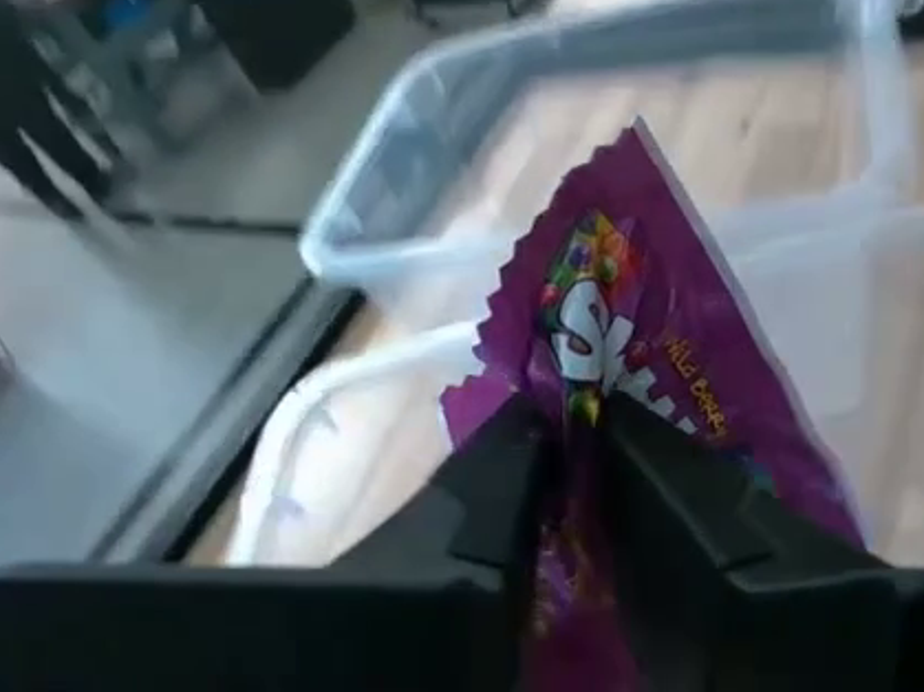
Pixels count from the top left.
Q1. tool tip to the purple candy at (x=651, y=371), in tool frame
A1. 0.4 inches right, 0.4 inches up and 0.1 inches back

